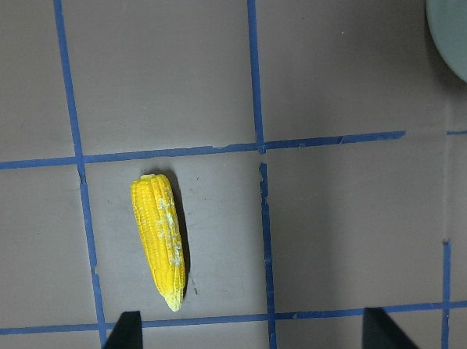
is it lined up with the corn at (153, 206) within 1.7 inches or not
Reply YES or NO. -> NO
the depth at the corn, in inches? Round it. -> I'd estimate 17 inches.
